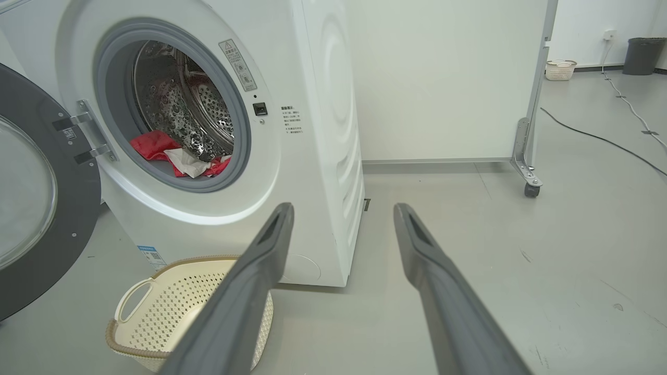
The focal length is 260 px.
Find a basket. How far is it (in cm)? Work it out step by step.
Position in the image: (144, 335)
Edge pixels: (125, 355), (194, 258)
Size in pixels = sqrt((194 - 125)^2 + (355 - 258)^2) = 119 px
True size: about 24.8 cm
Depth = focal length * true size / size in pixels = 260 * 24.8 / 119 = 54.2 cm
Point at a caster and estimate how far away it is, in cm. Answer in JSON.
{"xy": [531, 190], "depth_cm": 89.7}
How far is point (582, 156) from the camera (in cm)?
110.5
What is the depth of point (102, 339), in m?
0.665
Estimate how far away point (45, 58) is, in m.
0.466
